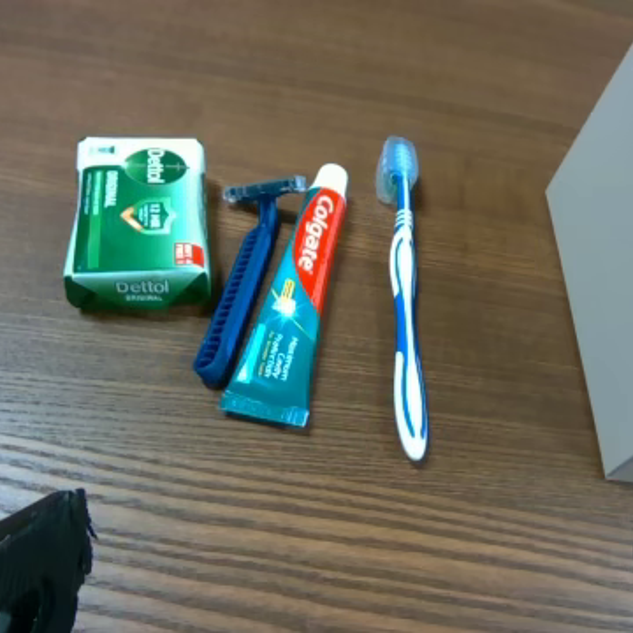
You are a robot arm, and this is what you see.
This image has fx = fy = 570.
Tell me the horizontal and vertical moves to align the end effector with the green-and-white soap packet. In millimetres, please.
Left: 97 millimeters, then up: 2 millimeters

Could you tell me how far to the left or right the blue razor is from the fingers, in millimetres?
Left: 56 millimeters

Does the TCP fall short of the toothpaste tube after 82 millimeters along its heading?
Yes

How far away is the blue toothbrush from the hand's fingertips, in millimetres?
175 millimeters

